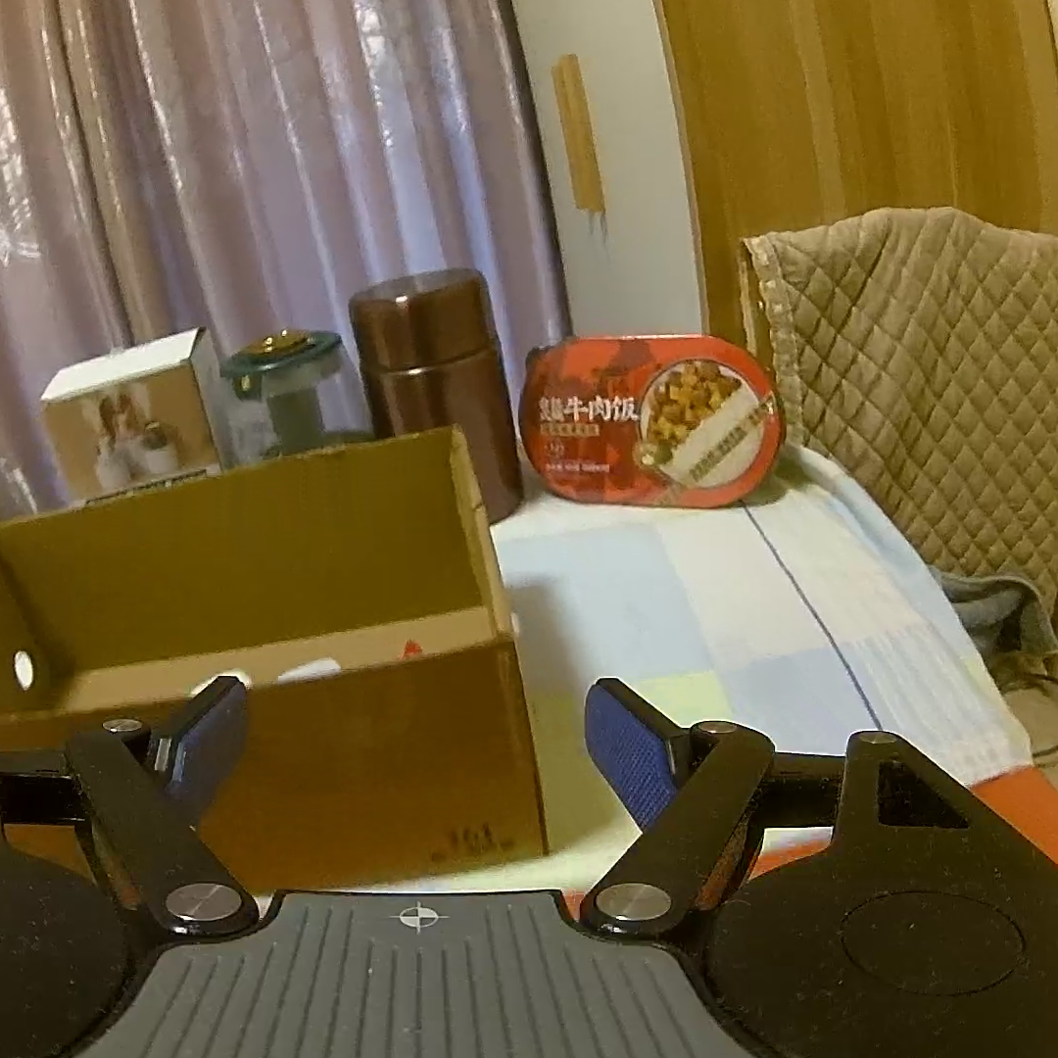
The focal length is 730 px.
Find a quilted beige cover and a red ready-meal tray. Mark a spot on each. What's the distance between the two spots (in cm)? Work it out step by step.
Quilted beige cover: at (928, 334), depth ≈ 53.5 cm
Red ready-meal tray: at (623, 418), depth ≈ 54.2 cm
Offset across the image ≈ 32.0 cm
Depth offset = 54.2 - 53.5 = 0.7 cm
Total distance = √(offset across the image² + depth offset²) = √(32.0² + 0.7²) = 32.0 cm
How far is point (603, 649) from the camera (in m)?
0.419
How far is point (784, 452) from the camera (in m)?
0.530
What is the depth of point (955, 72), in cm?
47.2
